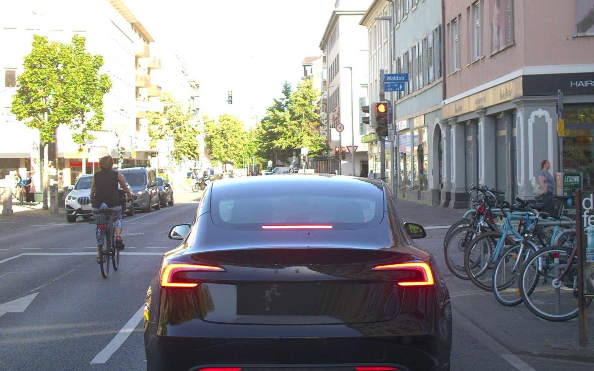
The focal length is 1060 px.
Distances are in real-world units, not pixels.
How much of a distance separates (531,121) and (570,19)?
2.71 meters

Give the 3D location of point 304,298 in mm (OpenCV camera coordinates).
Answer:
(52, 628, 5755)

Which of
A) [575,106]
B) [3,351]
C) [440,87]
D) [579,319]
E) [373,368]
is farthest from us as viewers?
[440,87]

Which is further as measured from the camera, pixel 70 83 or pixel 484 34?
pixel 70 83

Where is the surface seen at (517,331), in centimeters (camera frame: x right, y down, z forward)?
(204, 136, 970)

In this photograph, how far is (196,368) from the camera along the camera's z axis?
5.61 metres

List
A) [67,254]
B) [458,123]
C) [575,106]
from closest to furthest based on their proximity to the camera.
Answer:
[67,254], [575,106], [458,123]

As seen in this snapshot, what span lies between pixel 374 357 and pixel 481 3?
29.9 meters

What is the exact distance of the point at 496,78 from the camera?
32.1 metres

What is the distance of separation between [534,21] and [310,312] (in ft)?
75.0

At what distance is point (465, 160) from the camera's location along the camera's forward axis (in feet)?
122

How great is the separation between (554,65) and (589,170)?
4.98 metres

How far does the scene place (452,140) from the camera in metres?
39.1

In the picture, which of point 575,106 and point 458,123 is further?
point 458,123

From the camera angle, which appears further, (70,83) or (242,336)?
(70,83)

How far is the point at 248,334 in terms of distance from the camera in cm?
567

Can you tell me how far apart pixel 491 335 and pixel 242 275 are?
456cm

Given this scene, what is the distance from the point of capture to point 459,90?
127 ft

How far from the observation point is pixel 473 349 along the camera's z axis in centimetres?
884

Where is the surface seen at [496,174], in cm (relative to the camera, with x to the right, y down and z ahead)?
(612, -23, 3230)

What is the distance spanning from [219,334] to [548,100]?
74.0 ft

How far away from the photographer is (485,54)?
3417 cm

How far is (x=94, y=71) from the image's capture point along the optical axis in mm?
53616
